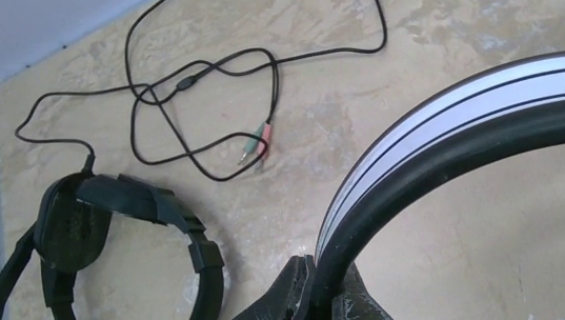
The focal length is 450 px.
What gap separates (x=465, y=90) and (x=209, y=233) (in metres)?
0.352

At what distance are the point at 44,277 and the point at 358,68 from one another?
13.31 inches

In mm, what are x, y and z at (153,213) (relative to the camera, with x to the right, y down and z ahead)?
(-106, 45, 395)

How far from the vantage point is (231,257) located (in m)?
0.409

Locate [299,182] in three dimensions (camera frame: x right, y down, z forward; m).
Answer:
(0.016, 0.020, 0.406)

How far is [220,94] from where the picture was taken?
474 mm

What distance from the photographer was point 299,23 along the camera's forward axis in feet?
1.521

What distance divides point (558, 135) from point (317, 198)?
31.8 cm

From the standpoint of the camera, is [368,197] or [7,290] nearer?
[368,197]

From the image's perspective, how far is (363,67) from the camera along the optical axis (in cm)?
41.8

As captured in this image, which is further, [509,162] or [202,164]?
[202,164]

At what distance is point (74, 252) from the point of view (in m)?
0.436

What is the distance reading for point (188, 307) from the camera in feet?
1.343

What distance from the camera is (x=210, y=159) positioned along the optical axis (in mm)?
452

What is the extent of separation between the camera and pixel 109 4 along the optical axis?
581mm

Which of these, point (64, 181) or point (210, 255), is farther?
point (64, 181)

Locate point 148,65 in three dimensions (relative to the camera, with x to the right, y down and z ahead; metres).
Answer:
(-0.143, -0.101, 0.526)

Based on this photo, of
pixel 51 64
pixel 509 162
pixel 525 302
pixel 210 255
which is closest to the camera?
pixel 525 302

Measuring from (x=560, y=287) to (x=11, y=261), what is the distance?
0.441m

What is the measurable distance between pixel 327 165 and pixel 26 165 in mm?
356

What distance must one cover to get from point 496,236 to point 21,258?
0.397 m

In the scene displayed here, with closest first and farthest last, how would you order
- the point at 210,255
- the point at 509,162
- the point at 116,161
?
1. the point at 509,162
2. the point at 210,255
3. the point at 116,161

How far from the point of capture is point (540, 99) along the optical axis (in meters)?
0.086
